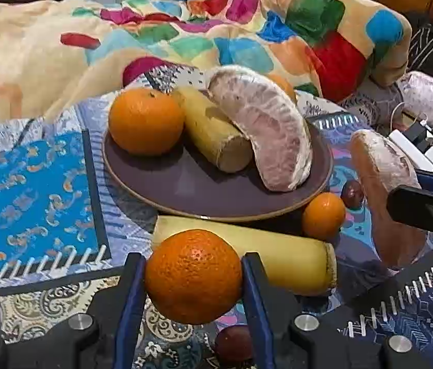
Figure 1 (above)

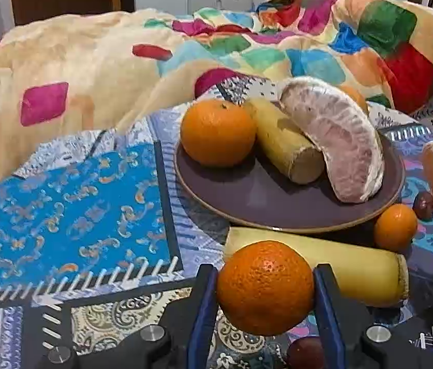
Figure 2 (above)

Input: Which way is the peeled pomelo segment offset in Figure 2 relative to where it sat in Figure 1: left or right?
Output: right
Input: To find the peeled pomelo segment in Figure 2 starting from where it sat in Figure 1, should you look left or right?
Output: right
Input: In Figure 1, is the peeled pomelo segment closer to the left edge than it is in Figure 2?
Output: yes
